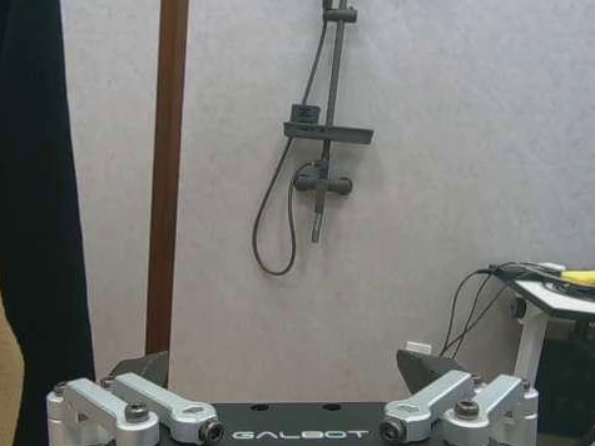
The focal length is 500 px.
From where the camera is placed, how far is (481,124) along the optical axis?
5.334 feet

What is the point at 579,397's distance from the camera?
1464mm

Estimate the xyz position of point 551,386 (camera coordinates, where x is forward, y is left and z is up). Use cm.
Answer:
(147.1, -74.0, -47.8)

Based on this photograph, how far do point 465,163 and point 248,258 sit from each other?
2.571 ft

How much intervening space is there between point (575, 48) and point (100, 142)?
1573 mm

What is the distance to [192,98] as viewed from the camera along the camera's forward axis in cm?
169.5

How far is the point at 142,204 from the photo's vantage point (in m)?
1.750

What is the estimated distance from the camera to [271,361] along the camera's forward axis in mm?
1775

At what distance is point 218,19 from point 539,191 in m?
1.181

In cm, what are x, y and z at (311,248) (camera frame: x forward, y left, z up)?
(171.7, -4.6, -9.0)

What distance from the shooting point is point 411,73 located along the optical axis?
1628 millimetres

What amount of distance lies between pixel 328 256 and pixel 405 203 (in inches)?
12.13

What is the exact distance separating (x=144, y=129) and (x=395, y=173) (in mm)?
872

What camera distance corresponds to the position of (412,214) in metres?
1.675

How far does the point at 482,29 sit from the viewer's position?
159.5 centimetres

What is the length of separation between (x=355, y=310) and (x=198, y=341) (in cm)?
58.4

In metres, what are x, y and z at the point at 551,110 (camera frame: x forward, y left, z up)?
(1.603, -0.784, 0.345)

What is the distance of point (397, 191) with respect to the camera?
65.78 inches
